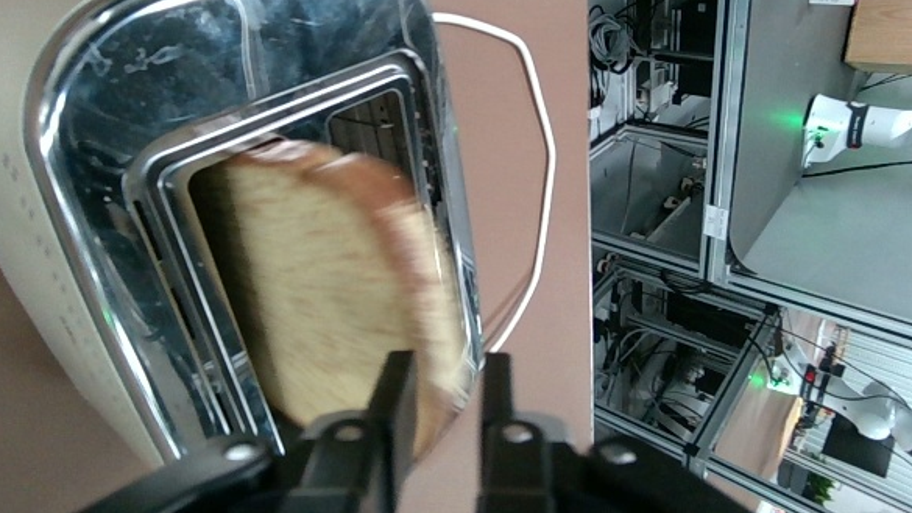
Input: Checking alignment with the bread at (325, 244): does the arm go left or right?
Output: left
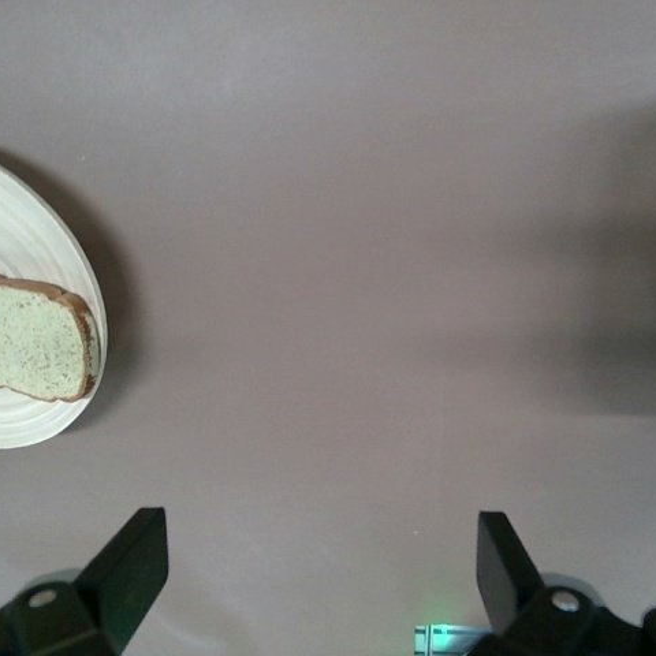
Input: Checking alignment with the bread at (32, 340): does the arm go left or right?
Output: left
